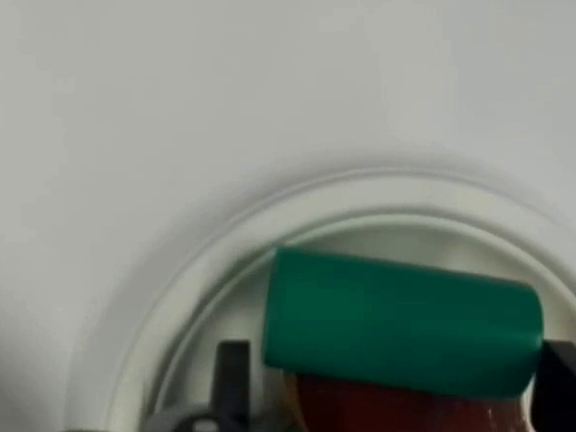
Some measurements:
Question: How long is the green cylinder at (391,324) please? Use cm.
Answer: Approximately 6.3 cm.

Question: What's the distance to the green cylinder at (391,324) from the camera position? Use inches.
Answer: Approximately 6.5 in.

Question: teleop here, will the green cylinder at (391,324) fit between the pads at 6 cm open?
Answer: Yes.

